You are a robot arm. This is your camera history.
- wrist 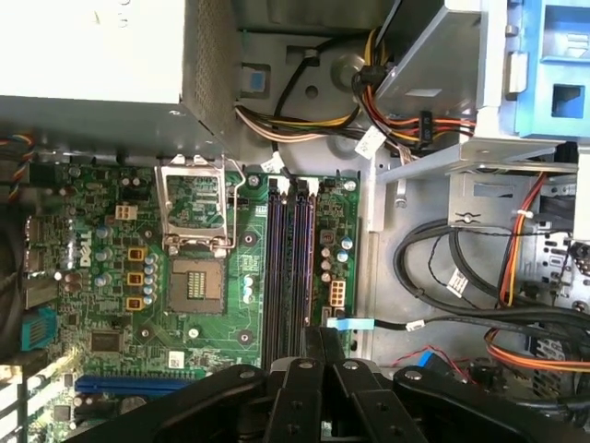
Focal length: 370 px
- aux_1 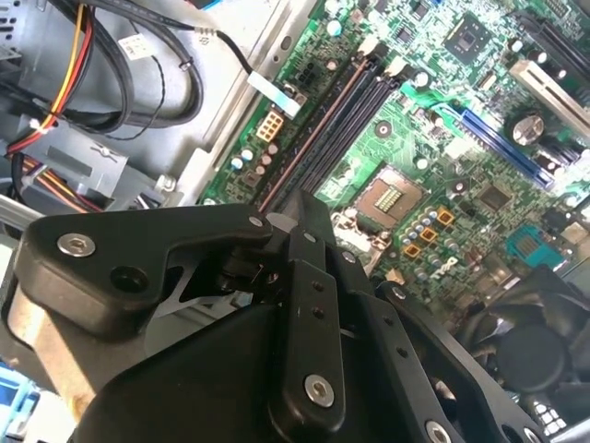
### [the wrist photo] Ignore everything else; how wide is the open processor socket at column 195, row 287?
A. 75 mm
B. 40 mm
B.

